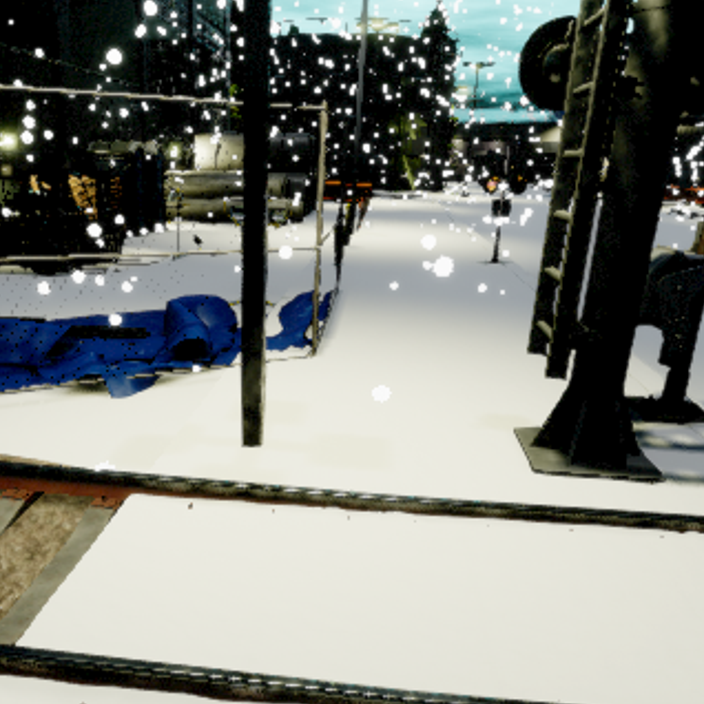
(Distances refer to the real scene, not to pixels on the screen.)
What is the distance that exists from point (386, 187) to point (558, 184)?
5960cm

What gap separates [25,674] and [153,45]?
32.0 m

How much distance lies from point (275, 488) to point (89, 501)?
1.48m

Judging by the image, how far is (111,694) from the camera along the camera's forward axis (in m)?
3.13

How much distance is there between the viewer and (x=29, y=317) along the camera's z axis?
10.6m

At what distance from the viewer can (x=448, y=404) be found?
25.6 feet

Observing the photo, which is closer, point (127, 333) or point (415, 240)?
point (127, 333)

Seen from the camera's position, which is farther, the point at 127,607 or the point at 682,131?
the point at 682,131

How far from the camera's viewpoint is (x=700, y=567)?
15.6 feet

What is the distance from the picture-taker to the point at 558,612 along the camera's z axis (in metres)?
4.11

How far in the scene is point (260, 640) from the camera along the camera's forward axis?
11.9 feet

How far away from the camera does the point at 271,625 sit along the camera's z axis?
375cm

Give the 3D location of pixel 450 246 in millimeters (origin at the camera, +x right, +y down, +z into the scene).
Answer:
(2952, -3152, 23155)

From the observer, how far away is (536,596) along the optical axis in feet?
13.9

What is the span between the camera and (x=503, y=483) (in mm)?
5843

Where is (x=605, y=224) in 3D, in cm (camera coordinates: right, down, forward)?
(197, -97, 601)

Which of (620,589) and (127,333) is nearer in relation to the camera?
(620,589)

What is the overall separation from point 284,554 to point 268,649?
3.18 ft

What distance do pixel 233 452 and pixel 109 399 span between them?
2381mm

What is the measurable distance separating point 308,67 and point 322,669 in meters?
64.0

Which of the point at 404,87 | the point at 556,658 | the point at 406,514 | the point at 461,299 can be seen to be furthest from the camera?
the point at 404,87

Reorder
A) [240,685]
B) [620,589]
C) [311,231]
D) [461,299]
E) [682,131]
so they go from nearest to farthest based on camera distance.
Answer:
[240,685], [620,589], [461,299], [311,231], [682,131]

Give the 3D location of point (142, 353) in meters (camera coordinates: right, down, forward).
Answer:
(-2.85, 0.05, 9.38)
